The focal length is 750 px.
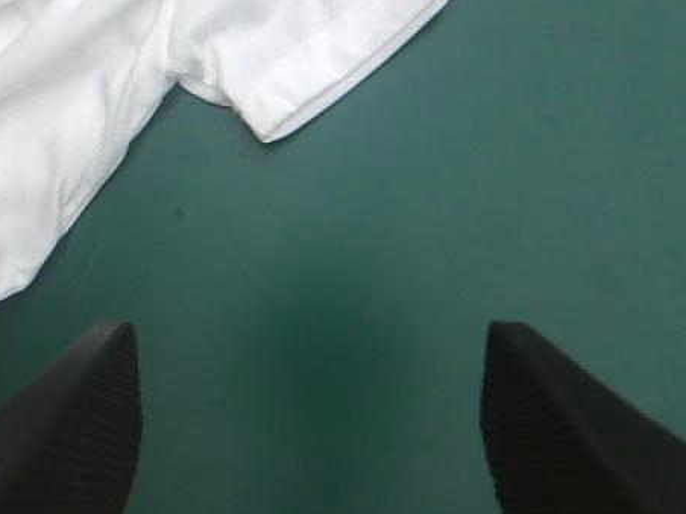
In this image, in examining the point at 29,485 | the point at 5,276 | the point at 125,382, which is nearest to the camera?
the point at 29,485

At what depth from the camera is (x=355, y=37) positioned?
31.3cm

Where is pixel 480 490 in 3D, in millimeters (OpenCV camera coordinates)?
(53, 90, 309)

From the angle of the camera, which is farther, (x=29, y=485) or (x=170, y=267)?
(x=170, y=267)

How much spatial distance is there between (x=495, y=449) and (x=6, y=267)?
9.19 inches

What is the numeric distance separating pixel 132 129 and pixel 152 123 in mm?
13

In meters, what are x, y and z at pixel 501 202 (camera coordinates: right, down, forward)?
(0.066, -0.023, 0.315)

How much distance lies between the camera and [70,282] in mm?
308

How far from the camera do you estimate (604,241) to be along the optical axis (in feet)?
1.04

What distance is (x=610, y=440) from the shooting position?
8.8cm

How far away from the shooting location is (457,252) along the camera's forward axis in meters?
0.31

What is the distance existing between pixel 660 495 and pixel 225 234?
24.9 cm

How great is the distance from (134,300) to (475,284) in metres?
0.14

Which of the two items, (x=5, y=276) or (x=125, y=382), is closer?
(x=125, y=382)

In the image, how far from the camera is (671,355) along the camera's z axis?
315mm

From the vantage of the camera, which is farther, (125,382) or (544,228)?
(544,228)

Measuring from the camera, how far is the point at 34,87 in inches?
11.70

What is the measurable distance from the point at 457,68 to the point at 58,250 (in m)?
0.18

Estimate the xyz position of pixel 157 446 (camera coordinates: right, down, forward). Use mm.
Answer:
(-75, 76, 307)

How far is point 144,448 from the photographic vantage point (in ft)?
1.01

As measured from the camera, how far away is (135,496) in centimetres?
30.6

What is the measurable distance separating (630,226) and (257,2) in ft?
0.59

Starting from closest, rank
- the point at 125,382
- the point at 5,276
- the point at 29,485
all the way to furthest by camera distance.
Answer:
the point at 29,485, the point at 125,382, the point at 5,276
